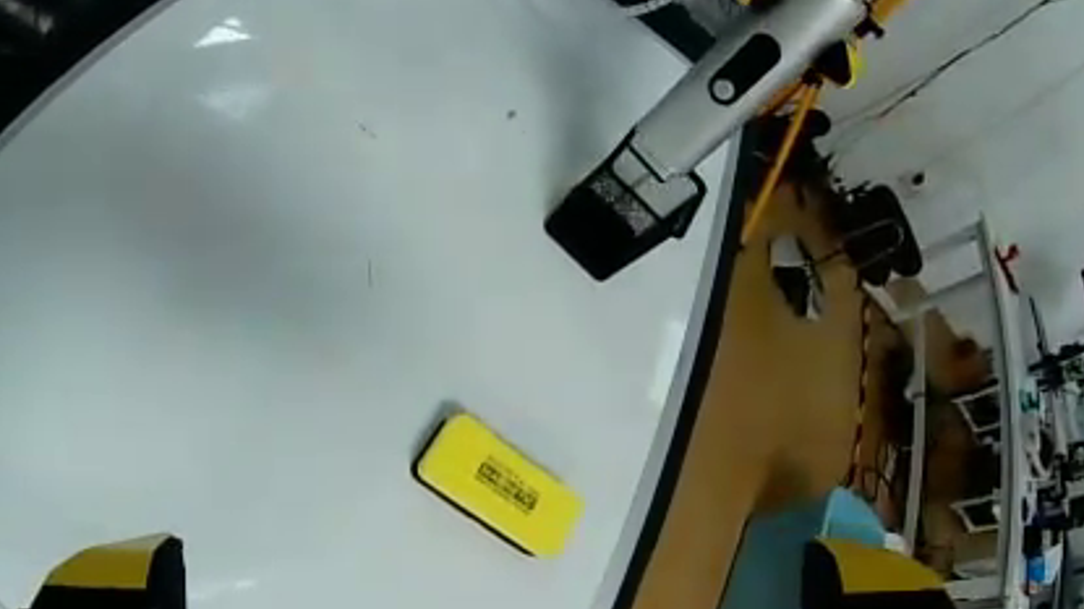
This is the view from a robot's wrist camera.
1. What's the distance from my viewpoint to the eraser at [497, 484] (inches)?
The depth is 13.3 in.
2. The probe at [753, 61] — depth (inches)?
Close to 10.5 in.
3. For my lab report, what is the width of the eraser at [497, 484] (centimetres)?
Maybe 5.3 cm.
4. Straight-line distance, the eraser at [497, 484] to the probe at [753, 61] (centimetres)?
Approximately 30.0 cm.
